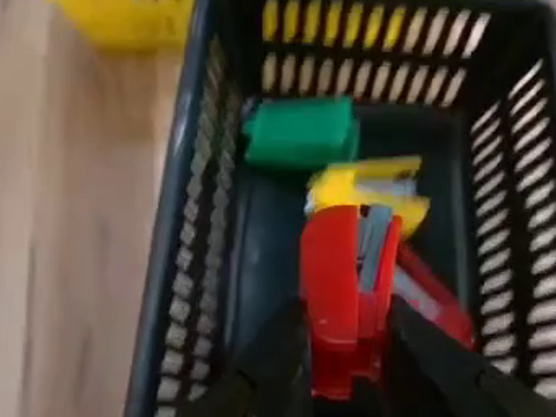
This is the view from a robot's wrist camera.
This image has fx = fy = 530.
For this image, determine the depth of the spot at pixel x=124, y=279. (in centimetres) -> 18.2
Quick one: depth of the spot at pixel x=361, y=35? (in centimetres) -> 17.7
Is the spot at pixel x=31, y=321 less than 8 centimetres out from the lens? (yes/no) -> No
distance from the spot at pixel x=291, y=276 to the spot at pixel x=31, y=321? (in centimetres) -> 8.8
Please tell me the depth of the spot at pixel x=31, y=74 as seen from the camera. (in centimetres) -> 21.4
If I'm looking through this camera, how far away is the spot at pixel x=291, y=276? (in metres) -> 0.182
